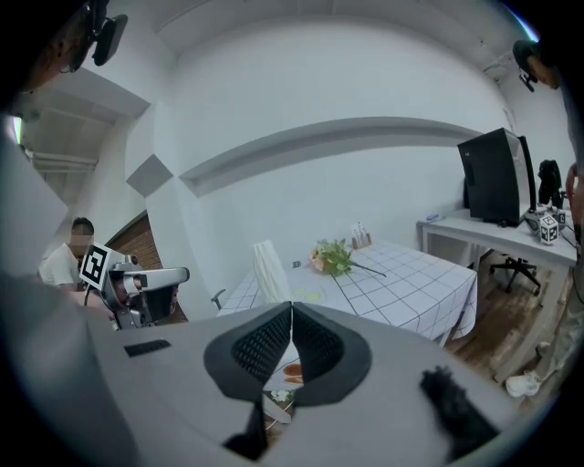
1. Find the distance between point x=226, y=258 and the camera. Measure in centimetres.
About 96.8 centimetres from the camera.
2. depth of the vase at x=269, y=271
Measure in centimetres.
Depth: 30.5 centimetres.
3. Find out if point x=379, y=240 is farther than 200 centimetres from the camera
no
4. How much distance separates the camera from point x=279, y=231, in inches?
It's roughly 36.0 inches from the lens.
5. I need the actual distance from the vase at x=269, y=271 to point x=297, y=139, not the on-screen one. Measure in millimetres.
Somewhere around 854 millimetres.
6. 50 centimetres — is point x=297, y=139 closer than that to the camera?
no
